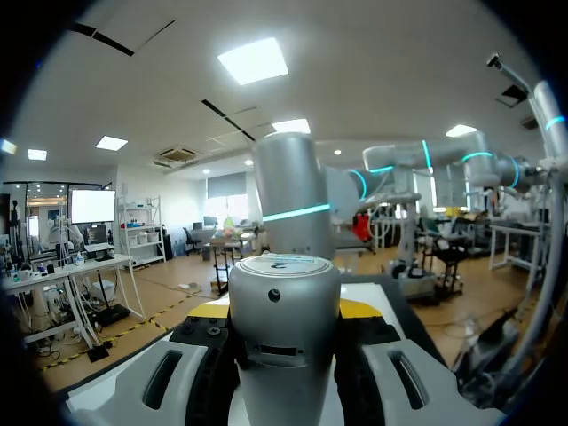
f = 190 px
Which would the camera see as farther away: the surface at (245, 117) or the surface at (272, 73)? the surface at (245, 117)
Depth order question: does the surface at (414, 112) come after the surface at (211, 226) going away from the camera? no
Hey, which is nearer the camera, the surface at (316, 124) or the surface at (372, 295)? the surface at (372, 295)
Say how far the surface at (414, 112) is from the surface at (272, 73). 7.7 ft
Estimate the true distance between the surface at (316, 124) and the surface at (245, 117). 4.2 ft
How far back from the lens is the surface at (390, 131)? 10.3 ft
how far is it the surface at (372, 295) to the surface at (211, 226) 18.3 ft
